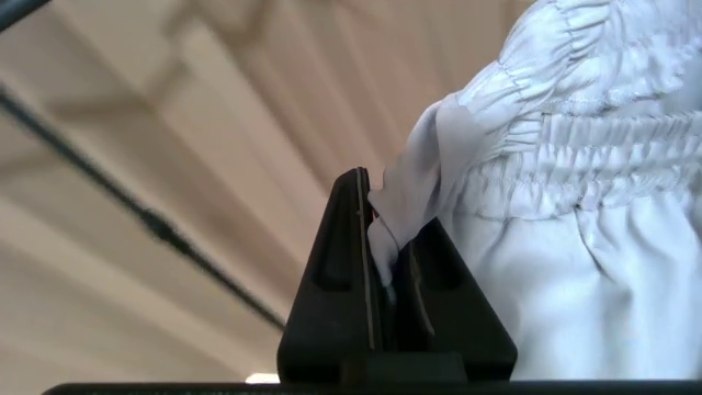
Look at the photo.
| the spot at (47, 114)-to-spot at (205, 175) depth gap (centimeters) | 23.4 |
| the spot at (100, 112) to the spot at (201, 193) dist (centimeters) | 24.1 |
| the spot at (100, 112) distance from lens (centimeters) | 59.7 |
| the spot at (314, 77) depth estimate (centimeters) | 69.5 |
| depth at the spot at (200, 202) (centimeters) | 76.9 |
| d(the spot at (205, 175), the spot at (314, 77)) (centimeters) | 31.3 |
